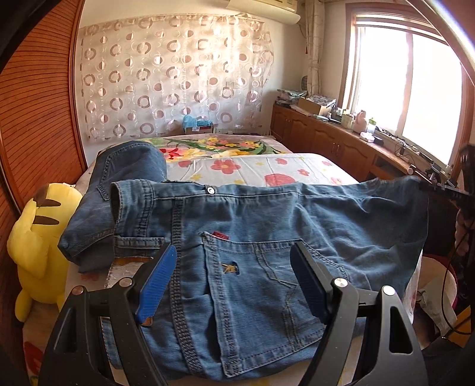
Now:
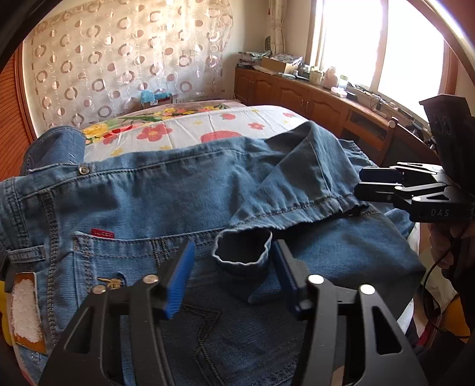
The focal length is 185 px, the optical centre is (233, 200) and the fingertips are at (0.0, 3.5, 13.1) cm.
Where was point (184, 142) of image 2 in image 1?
[253, 179]
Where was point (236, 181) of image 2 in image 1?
[300, 213]
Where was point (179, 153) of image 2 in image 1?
[267, 190]
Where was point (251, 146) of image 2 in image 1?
[306, 190]
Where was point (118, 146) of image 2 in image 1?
[196, 171]
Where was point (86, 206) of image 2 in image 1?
[205, 215]
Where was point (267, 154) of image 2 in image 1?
[317, 197]
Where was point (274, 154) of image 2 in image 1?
[321, 197]
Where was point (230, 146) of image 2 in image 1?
[295, 189]
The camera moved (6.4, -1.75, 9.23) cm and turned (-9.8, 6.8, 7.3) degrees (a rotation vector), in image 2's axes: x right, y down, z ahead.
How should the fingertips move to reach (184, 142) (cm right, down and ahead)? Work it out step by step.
Same point in image 1: (253, 179)
Lens distortion: too large to triangulate
Depth by eye ≈ 27.7 cm
Right of the camera ≈ -7.8 cm
Down from the camera ≈ -9.1 cm
Offset = (right, down, depth) − fingertips = (-7.8, -9.1, 27.7) − (0.0, 3.5, 13.1) = (-7.8, -12.6, 14.6) cm
If I closed now, would that point be between the fingertips? no
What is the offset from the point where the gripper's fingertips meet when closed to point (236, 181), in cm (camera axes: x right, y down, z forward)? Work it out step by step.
Same point in image 1: (300, 213)
Lens distortion: too large to triangulate
Depth by eye ≈ 17.6 cm
Right of the camera = (x − centre x) × depth / focal length = (236 − 233) × 17.6 / 185 = 0.3 cm
Down from the camera = (y − centre y) × depth / focal length = (181 − 200) × 17.6 / 185 = -1.8 cm
Offset = (right, down, depth) − fingertips = (0.3, -1.8, 17.6) − (0.0, 3.5, 13.1) = (0.3, -5.3, 4.5) cm
If I closed now, would that point be between the fingertips? no
